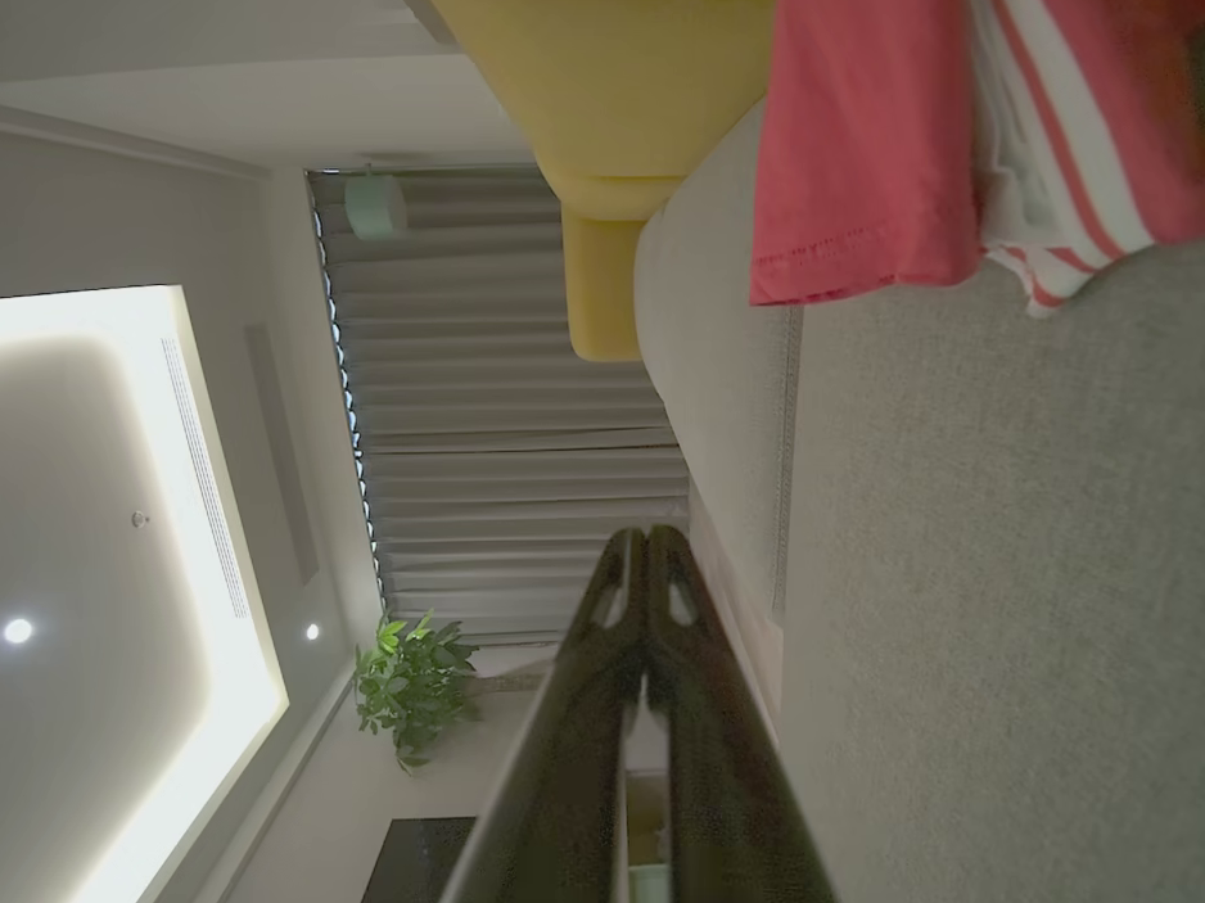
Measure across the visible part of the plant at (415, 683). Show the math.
Actual span ≈ 73.2 cm
Opposite edges: (413, 628), (418, 766)
Span in pixels = √((418 − 413)² + (766 − 628)²) = 138 px
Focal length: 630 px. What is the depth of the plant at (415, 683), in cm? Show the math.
Distance from the camera = focal length × actual span ÷ span in pixels = 630 × 73.2 ÷ 138 = 334.2 cm
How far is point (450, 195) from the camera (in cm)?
334.9
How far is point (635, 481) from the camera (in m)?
3.923
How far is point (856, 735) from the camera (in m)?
0.283
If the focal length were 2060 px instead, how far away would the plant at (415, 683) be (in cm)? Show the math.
Distance from the camera = focal length × actual span ÷ span in pixels = 2060 × 73.2 ÷ 138 = 1092.7 cm
